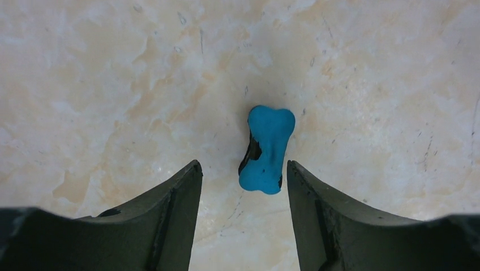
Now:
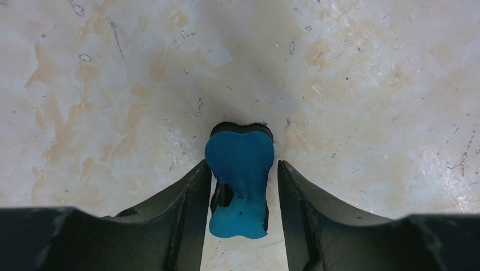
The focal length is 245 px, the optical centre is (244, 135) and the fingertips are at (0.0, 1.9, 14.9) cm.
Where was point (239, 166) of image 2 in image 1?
[269, 132]
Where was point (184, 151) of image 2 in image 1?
[227, 122]
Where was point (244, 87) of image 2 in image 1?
[278, 83]
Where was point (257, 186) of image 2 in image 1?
[280, 147]
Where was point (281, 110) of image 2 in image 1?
[300, 103]
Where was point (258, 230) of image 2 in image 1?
[274, 187]
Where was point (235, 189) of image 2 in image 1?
[263, 149]
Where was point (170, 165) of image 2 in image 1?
[215, 133]
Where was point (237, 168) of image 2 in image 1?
[267, 133]
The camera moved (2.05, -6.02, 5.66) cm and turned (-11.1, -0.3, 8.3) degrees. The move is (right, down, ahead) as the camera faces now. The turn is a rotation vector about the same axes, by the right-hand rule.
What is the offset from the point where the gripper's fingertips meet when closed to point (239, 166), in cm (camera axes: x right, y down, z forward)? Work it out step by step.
Same point in image 1: (269, 132)
Lens distortion: small
Without the rotation = (269, 132) rotated by (11.1, 0.3, -8.3) degrees = (267, 80)
Parallax in y = 80 − 166 = -86 px
Pixels from centre = 80 − 135 = -55 px
Depth = (focal length × move down − pixels from centre × move ahead) / parallax = (245 × (-6.02) − (-55) × 5.66) / (-86) = (-1474.9 − (-311.3)) / (-86) = -1163.6 / (-86) = 13.5 cm
Right of the camera = (x − centre x) × depth / focal length = (239 − 244) × 13.5 / 245 = -0.3 cm
Down from the camera = (y − centre y) × depth / focal length = (166 − 135) × 13.5 / 245 = 1.7 cm
Offset = (right, down, depth) − fingertips = (-0.3, 1.7, 13.5) − (0.0, 1.9, 14.9) = (-0.3, -0.2, -1.4) cm
Between the fingers? maybe
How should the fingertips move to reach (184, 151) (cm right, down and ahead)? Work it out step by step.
Same point in image 1: (227, 122)
Lens distortion: small
Without the rotation = (227, 122) rotated by (11.1, 0.3, -8.3) degrees = (223, 76)
Parallax in y = 76 − 151 = -75 px
Pixels from centre = 76 − 135 = -59 px
Depth = (focal length × move down − pixels from centre × move ahead) / parallax = (245 × (-6.02) − (-59) × 5.66) / (-75) = (-1474.9 − (-333.94)) / (-75) = -1140.96 / (-75) = 15.2 cm
Right of the camera = (x − centre x) × depth / focal length = (184 − 244) × 15.2 / 245 = -3.7 cm
Down from the camera = (y − centre y) × depth / focal length = (151 − 135) × 15.2 / 245 = 1.0 cm
Offset = (right, down, depth) − fingertips = (-3.7, 1.0, 15.2) − (0.0, 1.9, 14.9) = (-3.7, -0.9, 0.3) cm
Between the fingers? maybe
